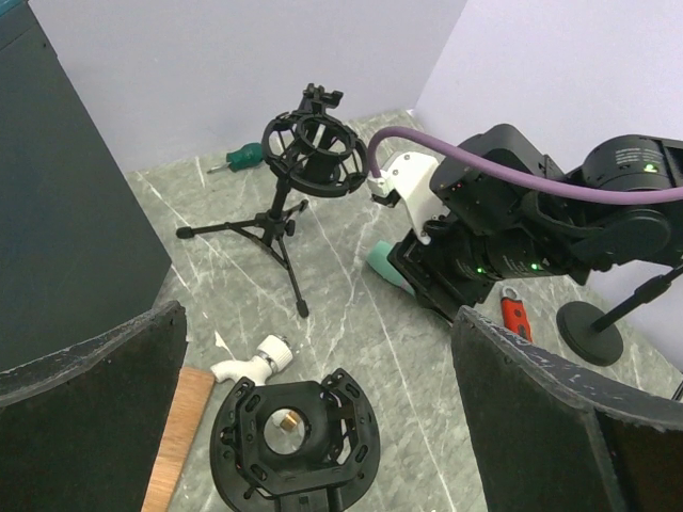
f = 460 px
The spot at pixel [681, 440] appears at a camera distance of 2 inches.
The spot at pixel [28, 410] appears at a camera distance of 3 inches.
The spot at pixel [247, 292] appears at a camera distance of 23 inches.
